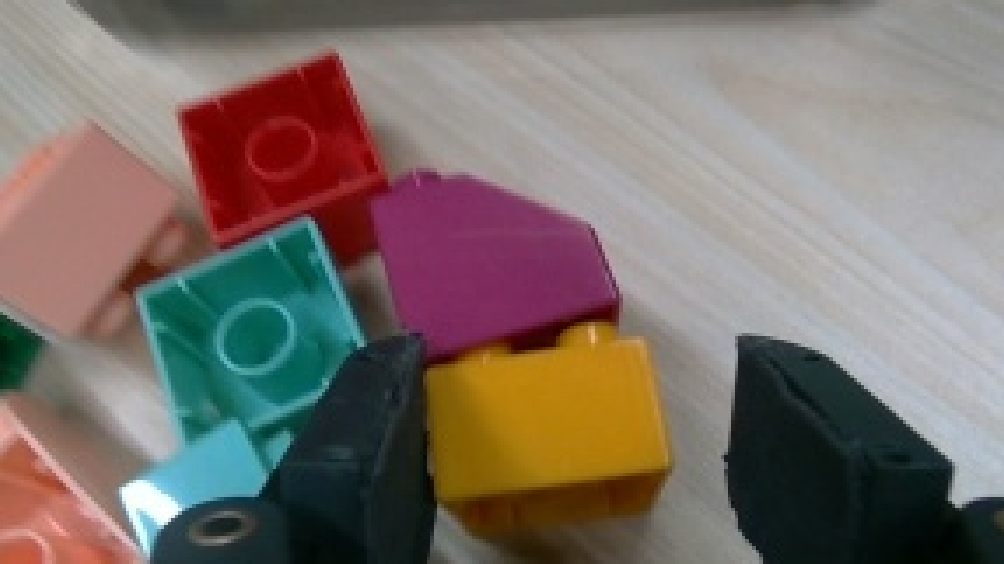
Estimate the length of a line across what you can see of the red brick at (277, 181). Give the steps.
Actual size ≈ 3.2 cm
Edge pixels: (203, 210), (373, 145)
Apparent size = √((373 - 203)² + (210 - 145)²) = 182 px
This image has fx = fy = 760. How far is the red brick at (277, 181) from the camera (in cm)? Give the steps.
Depth = focal length × actual size / apparent size = 760 × 3.2 / 182 = 13.4 cm
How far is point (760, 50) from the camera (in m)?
0.164
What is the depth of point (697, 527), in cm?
12.7
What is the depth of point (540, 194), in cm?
15.4
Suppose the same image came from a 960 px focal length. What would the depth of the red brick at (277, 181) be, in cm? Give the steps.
Depth = focal length × actual size / apparent size = 960 × 3.2 / 182 = 16.9 cm
